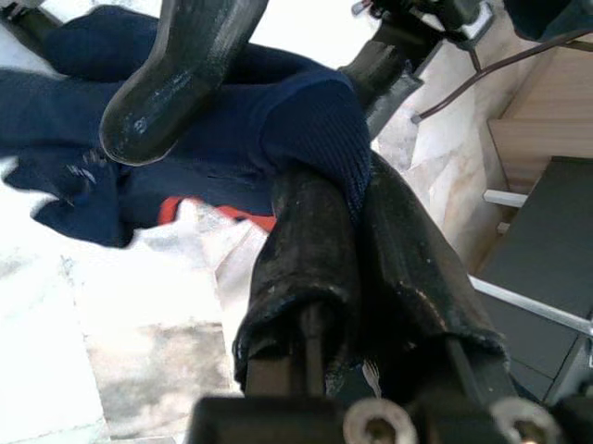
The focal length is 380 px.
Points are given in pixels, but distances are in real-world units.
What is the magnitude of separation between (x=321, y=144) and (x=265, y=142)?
0.052ft

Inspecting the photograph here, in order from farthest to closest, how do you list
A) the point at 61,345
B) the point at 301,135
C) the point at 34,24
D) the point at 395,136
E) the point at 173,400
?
1. the point at 395,136
2. the point at 173,400
3. the point at 61,345
4. the point at 34,24
5. the point at 301,135

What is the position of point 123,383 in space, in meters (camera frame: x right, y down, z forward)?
(-0.406, 0.391, 0.870)

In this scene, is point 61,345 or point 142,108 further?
point 61,345

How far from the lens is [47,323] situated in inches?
29.69

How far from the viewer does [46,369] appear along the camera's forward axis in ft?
2.536

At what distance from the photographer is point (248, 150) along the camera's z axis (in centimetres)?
8.5

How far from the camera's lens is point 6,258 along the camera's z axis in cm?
69.4

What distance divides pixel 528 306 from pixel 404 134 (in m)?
0.711

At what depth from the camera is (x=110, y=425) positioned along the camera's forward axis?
0.875 meters

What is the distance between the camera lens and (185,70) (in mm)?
78

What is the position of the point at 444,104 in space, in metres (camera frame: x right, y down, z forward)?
(0.457, -0.347, 1.158)

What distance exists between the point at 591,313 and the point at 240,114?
1.243 meters

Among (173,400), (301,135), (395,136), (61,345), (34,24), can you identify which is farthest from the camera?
(395,136)

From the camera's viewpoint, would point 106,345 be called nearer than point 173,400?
Yes

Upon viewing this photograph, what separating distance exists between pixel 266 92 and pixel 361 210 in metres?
0.035

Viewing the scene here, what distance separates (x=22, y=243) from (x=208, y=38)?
0.808 meters

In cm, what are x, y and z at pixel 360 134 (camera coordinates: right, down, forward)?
(1.2, -1.5, 7.0)

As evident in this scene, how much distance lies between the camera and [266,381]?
0.066 meters

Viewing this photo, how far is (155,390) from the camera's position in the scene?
91.9 cm

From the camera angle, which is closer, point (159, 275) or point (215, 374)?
point (159, 275)

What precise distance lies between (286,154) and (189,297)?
0.907m

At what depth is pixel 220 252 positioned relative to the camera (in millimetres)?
939
